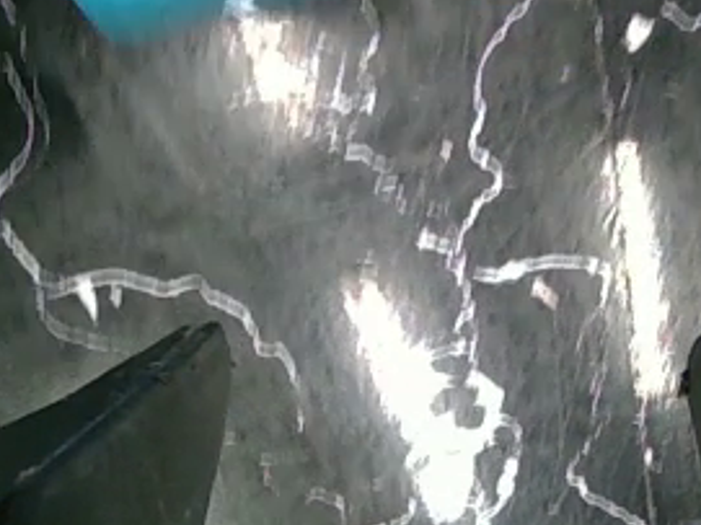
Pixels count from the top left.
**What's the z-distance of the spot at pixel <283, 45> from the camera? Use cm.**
17.4 centimeters

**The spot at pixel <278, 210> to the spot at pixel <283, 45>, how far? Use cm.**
3.4 centimeters

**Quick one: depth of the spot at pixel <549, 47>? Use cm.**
19.4 centimeters

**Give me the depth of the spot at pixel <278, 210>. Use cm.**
19.4 centimeters

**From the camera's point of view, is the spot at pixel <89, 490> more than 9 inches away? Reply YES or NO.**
NO

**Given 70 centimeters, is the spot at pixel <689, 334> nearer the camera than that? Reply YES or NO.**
YES

